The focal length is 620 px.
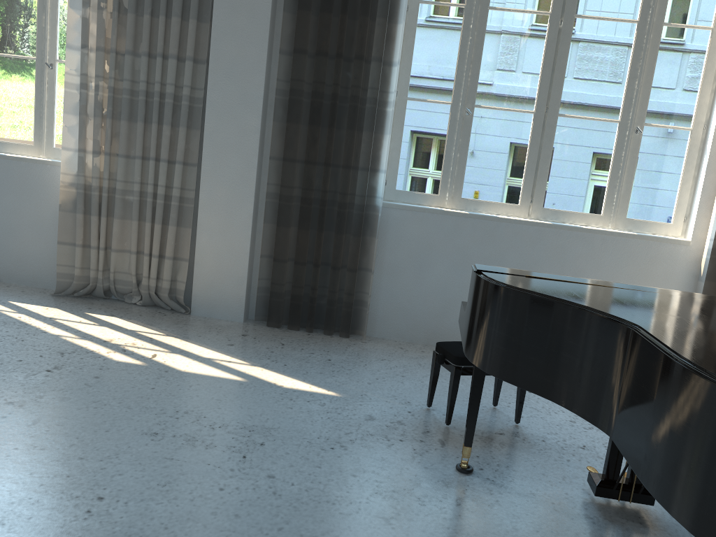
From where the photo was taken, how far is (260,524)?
1927 millimetres

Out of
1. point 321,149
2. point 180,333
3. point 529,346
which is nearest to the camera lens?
point 529,346

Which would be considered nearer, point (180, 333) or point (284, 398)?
point (284, 398)

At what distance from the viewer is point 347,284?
13.4 feet

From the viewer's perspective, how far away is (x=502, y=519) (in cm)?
213

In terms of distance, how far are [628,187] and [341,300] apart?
200cm

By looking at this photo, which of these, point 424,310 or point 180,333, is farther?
point 424,310

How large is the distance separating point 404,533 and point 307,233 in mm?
2403

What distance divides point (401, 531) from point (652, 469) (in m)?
0.92

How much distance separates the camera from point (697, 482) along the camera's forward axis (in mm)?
1159

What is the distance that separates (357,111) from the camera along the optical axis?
390 centimetres

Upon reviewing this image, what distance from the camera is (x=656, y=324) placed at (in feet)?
5.12

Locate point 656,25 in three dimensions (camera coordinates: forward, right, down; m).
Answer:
(3.82, 1.84, -1.55)

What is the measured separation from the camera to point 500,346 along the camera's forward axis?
1947 millimetres

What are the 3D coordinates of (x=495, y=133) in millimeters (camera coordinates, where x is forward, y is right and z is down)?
(4040, 895, -933)

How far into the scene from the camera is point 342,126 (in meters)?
4.04

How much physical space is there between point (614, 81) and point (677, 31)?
0.46 meters

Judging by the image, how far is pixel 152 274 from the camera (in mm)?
4216

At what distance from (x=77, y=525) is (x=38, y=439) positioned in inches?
24.0

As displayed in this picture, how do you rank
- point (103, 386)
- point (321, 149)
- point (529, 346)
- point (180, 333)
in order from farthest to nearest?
point (321, 149)
point (180, 333)
point (103, 386)
point (529, 346)

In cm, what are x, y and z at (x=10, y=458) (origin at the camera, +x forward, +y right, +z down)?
(214, -120, 63)

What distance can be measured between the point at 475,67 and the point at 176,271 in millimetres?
2411

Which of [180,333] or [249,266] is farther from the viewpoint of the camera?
[249,266]
